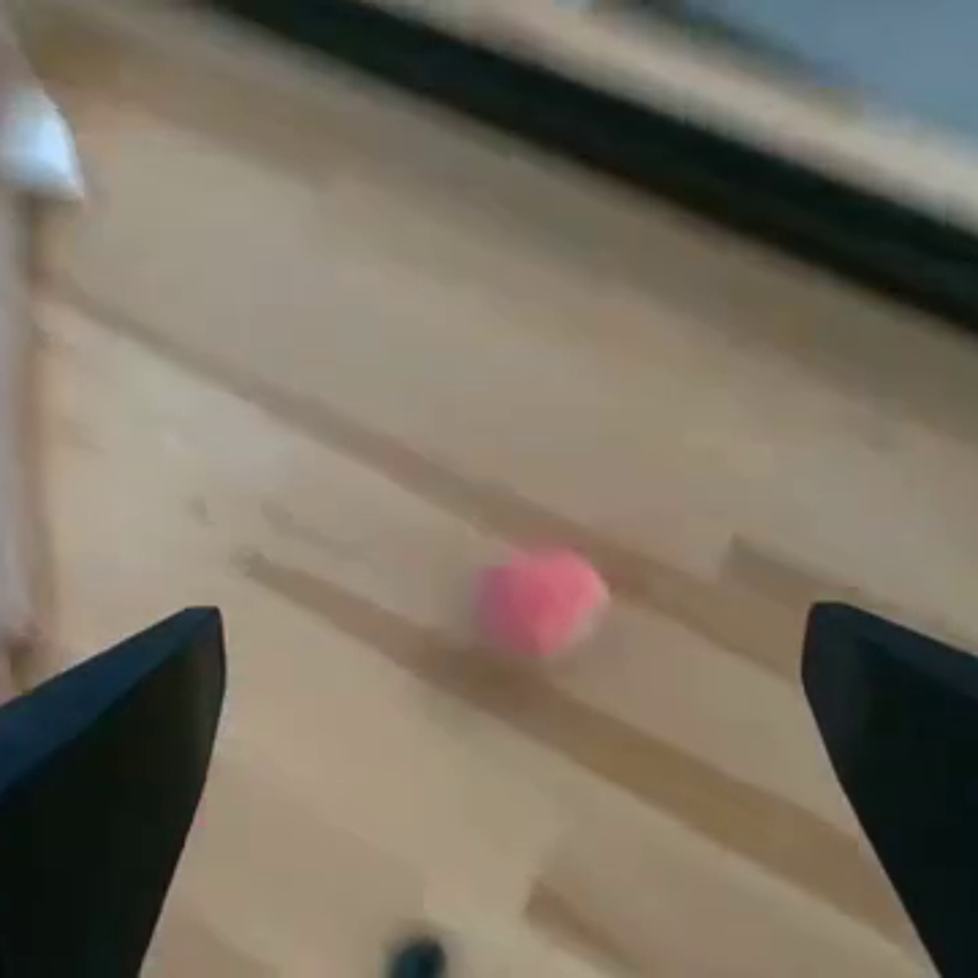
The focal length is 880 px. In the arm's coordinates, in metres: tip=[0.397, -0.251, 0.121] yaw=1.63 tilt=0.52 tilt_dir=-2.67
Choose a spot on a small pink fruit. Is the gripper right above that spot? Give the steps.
Small pink fruit: at (539, 599)
Going straight down, the gripper lands at: (590, 620)
Gap right in the picture ~ -0.013 m
Gap up in the picture ~ 0.006 m
Picture right, in the arm's axes = (cos(yaw), sin(yaw)) = (cos(1.63), sin(1.63)) = (-0.059, 0.998)
Picture up, in the arm's axes = (-sin(yaw), cos(yaw)) = (-0.998, -0.059)
Move = gap right * picture right + gap up * picture up = -0.013 * (-0.059, 0.998) + 0.006 * (-0.998, -0.059) = (-0.005, -0.013) m
Goal = tip + move = (0.397, -0.251) + (-0.005, -0.013) = (0.392, -0.264) m
Length of the move = sqrt((-0.005)**2 + (-0.013)**2) = 0.014 m
Lined up (within 0.02 m)? 0.014 < 0.02, so yes
